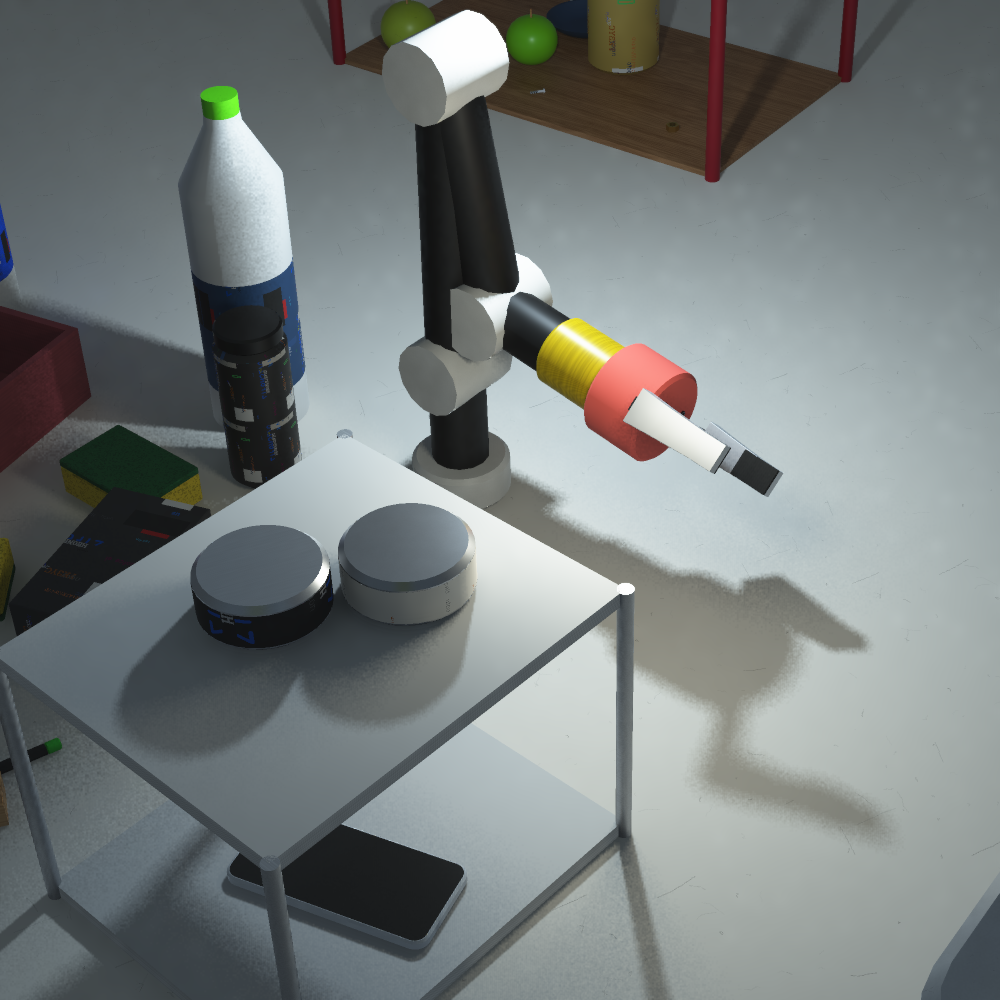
Input: Is the sponge seen at (128, 469) nearer than 3 metres to the camera or not? (yes/no)
Output: Yes.
Input: the phone seen at (366, 885) further from lens than the bottle seen at (238, 233)
(yes/no)
Output: No.
Input: Is the distance from the camera to point (438, 477) smaller than the distance from the camera to the can seen at (407, 564)? (yes/no)
Output: No.
Input: Does the camera see point (541, 417) from a shorter distance than point (802, 639)? (yes/no)
Output: No.
Input: Compare the depth of point (631, 305) and point (686, 530). Which is farther? Answer in a sentence.
Output: Point (631, 305) is further away.
Input: How far does the camera sit from point (492, 710)? Tell me briefly.
Output: About 1.41 metres.
Input: Could you tell me how far apart the sponge seen at (128, 469) and the can seen at (407, 564) really are? Tell me briefly.
Output: Approximately 0.53 metres.
Input: From the viewpoint of this shot, is point (348, 963) under 0.6 metres away? (yes/no)
Output: No.
